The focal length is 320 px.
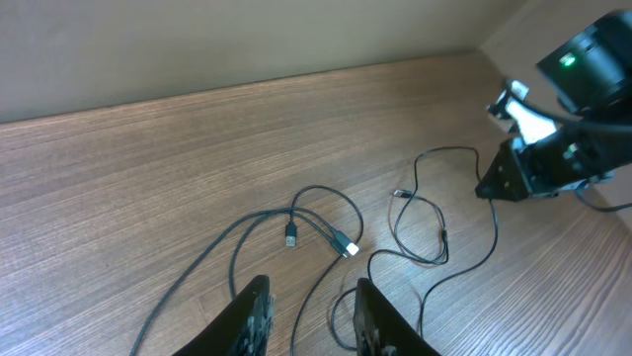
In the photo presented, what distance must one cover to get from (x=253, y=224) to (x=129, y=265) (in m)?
0.150

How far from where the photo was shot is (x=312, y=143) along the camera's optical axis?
0.536 m

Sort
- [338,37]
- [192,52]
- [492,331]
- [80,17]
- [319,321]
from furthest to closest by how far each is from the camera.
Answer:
[338,37] > [492,331] > [192,52] > [319,321] > [80,17]

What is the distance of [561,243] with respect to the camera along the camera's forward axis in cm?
66.6

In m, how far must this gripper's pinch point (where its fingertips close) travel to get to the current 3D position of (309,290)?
0.346

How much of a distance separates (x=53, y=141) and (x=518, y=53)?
105.7cm

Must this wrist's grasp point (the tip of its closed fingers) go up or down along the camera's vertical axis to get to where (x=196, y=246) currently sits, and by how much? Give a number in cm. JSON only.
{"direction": "down", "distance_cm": 5.0}

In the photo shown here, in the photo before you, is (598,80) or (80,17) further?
(80,17)

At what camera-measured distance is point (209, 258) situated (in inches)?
15.50

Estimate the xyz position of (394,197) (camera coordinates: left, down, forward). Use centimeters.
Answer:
(-13.4, 3.1, 55.2)

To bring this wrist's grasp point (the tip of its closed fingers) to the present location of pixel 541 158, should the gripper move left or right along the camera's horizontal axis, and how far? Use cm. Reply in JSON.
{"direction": "right", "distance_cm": 24.0}

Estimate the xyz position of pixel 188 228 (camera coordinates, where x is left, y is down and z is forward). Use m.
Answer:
(0.161, 0.062, 0.400)

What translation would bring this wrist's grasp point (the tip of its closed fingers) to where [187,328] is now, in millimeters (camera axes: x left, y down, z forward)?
(142, 132, 256)

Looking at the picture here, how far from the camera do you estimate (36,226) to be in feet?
1.120

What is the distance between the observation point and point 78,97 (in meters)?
0.407

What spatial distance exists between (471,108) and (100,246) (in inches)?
31.02

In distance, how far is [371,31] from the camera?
1.983 feet

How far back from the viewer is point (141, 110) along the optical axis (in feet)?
1.471

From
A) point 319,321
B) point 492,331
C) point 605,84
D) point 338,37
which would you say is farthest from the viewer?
point 338,37

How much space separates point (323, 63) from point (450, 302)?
475mm

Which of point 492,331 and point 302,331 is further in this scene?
point 492,331

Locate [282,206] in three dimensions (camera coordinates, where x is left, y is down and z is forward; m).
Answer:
(0.049, 0.039, 0.464)

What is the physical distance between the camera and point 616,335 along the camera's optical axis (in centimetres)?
60.4

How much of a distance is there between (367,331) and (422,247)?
48.4 cm

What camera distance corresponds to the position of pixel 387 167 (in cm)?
57.7

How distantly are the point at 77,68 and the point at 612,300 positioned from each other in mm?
1001
